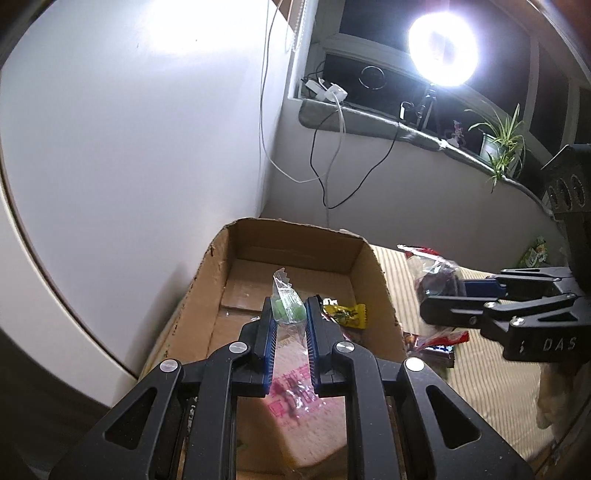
- The yellow wrapper at (345, 314) is how far from the camera, in cm?
- As far as I can tell, the yellow wrapper at (345, 314) is 22.7 centimetres from the camera.
- Given the open cardboard box at (364, 264) and the white wall at (129, 147), return the one farther from the camera.
- Comparing the open cardboard box at (364, 264) with the white wall at (129, 147), the object at greater depth is the open cardboard box.
- What's the range from the camera to the surface at (181, 150), in cm?
- The surface at (181, 150) is at a depth of 17.8 centimetres.
- Give the depth of the pink-printed white packet at (296, 398) relative to the camera. (in cm)
- The pink-printed white packet at (296, 398) has a depth from the camera of 13.2 centimetres.
- Between the surface at (224, 248) and the surface at (382, 179), how much farther out is the latter, in cm?
- The offset in depth of the surface at (382, 179) relative to the surface at (224, 248) is 35.2 centimetres.
- In three-dimensional space, how far apart are the white wall at (129, 147) and the pink-printed white packet at (296, 398), in cm?
- Measured in 3D, the distance from the white wall at (129, 147) to the pink-printed white packet at (296, 398) is 20.4 centimetres.
- depth of the surface at (224, 311) relative to the surface at (451, 315), how much more
(in cm)
- The depth gap between the surface at (451, 315) and the farther surface at (224, 311) is 12.0 centimetres.
